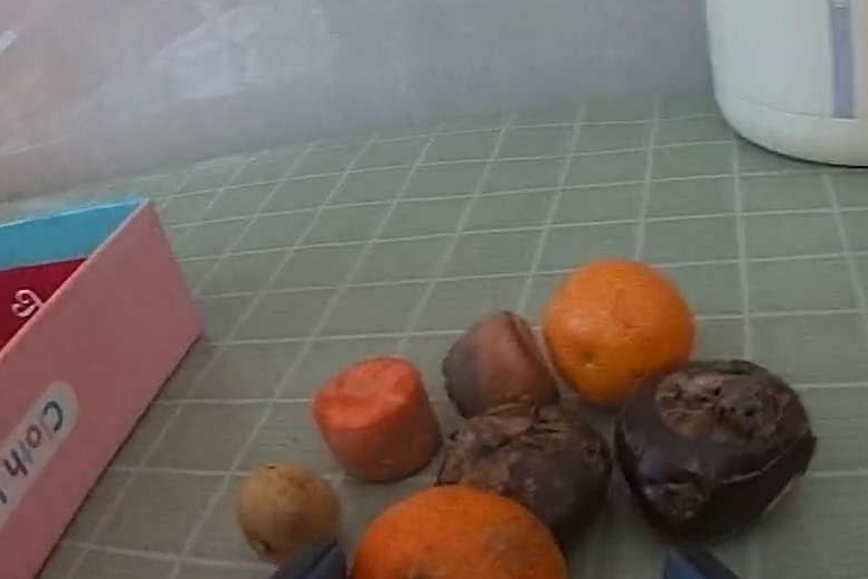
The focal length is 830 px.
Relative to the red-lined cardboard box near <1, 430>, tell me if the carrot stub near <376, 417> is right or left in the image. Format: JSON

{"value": "right"}

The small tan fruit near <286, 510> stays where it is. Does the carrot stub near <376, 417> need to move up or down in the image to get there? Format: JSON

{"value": "down"}

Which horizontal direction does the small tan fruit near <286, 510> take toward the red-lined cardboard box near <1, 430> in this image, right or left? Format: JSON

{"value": "left"}

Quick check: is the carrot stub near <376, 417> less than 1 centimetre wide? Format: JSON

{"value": false}

